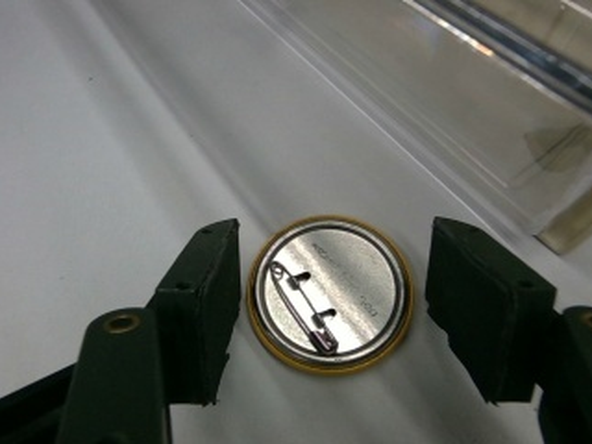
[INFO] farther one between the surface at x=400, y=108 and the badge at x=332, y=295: The surface at x=400, y=108
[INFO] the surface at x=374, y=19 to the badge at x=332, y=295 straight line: 12.2cm
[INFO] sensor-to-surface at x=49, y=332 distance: 10.7cm
